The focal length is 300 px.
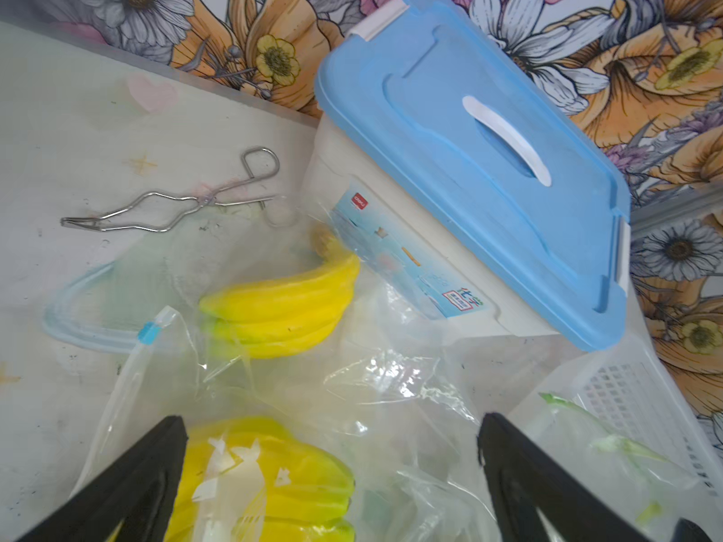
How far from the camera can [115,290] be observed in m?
0.26

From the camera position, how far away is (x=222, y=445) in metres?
0.21

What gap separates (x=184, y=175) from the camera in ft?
1.07

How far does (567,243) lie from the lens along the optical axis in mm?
291

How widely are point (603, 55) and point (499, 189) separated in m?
0.32

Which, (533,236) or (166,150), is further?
(166,150)

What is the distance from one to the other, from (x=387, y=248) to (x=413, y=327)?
0.12 metres

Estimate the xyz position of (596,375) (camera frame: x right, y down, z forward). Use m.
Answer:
(0.339, 0.142, 0.477)

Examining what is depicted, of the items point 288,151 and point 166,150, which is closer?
point 166,150

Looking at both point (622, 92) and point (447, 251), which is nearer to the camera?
point (447, 251)

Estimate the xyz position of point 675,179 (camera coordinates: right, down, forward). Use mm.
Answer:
(607, -169, 643)

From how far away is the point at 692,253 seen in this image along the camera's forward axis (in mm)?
691

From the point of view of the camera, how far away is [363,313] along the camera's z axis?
1.228ft

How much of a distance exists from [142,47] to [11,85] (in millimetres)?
143

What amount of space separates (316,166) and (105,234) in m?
0.21

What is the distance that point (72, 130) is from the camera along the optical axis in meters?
0.29

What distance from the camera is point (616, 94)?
46.9 centimetres
